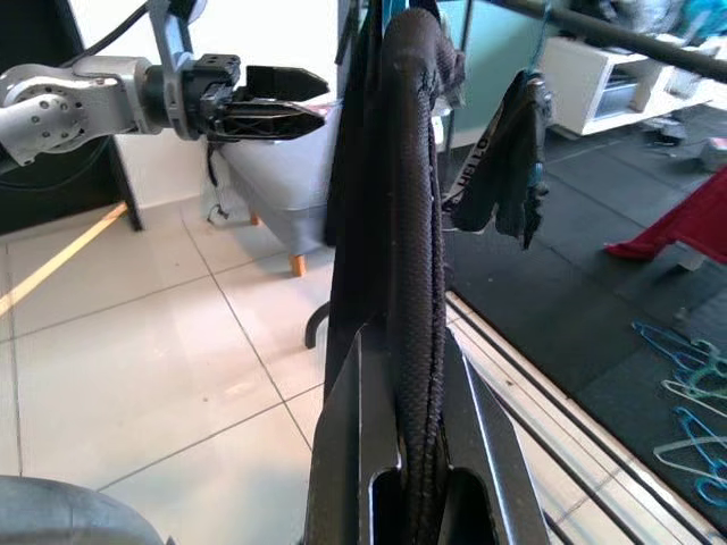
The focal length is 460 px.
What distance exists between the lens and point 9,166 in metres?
0.340

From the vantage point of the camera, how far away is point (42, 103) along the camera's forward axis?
1.082 feet

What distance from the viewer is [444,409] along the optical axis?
0.068m

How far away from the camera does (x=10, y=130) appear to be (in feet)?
1.052

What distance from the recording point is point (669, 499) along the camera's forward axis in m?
0.914

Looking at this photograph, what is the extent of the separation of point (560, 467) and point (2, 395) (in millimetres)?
1296

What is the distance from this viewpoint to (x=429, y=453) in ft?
0.212

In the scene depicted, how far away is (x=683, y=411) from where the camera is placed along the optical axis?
3.468 feet

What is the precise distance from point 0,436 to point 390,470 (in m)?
1.323

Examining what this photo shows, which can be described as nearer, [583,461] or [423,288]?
[423,288]

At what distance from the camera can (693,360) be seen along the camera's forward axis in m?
1.166

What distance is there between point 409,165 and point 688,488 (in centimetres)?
117.8

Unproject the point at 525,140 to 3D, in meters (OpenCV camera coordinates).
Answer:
(0.226, -0.176, 0.639)

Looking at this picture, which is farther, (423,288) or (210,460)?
(210,460)

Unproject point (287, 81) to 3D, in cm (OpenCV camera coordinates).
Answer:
(-6.2, -15.1, 37.4)

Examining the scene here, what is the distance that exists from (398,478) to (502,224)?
27.77 inches

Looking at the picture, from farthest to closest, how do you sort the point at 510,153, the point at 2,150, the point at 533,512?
the point at 510,153, the point at 2,150, the point at 533,512

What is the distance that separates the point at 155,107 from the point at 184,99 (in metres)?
0.029

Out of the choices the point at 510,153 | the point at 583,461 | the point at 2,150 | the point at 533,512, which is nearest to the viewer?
the point at 533,512

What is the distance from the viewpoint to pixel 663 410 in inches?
41.29

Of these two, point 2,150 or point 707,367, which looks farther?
point 707,367

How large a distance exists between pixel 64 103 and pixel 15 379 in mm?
1099

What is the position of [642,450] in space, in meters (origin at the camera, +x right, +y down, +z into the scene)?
(0.608, 0.401, 0.994)
